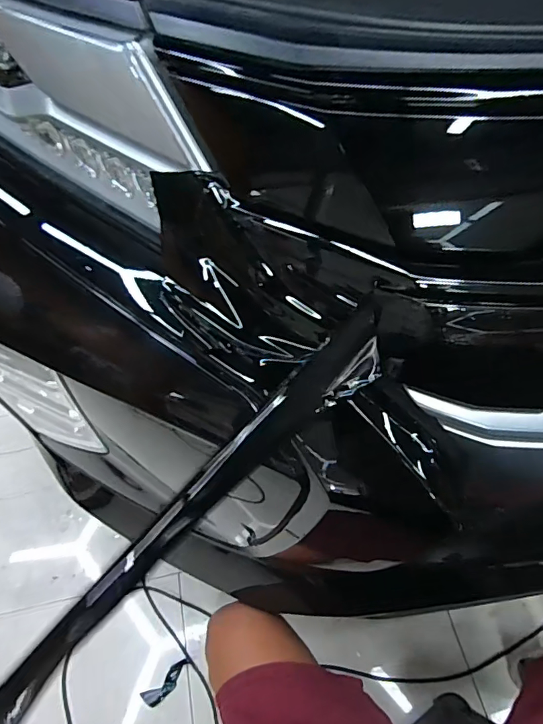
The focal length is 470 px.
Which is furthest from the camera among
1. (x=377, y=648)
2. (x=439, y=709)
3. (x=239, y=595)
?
(x=377, y=648)

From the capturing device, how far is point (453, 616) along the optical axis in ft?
3.11

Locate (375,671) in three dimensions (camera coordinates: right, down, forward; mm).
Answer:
(221, 653, 889)

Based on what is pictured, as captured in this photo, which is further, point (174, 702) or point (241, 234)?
point (174, 702)

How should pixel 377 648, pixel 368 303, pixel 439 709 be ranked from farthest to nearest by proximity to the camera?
pixel 377 648 > pixel 439 709 > pixel 368 303

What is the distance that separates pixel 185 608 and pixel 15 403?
71.4 cm

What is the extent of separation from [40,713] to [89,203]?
3.452 feet

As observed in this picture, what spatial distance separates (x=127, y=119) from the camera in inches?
13.61

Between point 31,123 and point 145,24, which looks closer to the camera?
point 145,24

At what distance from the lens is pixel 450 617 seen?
93.8 centimetres

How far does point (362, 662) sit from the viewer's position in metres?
0.90

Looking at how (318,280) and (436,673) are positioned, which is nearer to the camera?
(318,280)

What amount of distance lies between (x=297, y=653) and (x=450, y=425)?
43.6cm

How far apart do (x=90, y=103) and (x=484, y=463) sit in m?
0.51

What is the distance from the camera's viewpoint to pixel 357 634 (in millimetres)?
923

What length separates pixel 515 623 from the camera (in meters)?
0.92

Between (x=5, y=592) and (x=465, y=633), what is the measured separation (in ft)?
3.69

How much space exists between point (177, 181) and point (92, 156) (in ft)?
0.26

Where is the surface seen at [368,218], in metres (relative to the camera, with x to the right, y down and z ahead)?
(0.058, -0.080, 0.286)

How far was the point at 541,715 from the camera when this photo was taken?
1.586 feet

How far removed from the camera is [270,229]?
28.7 centimetres

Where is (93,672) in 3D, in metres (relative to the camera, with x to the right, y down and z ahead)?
(-0.387, 0.682, 0.950)

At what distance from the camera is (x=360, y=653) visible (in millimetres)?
909
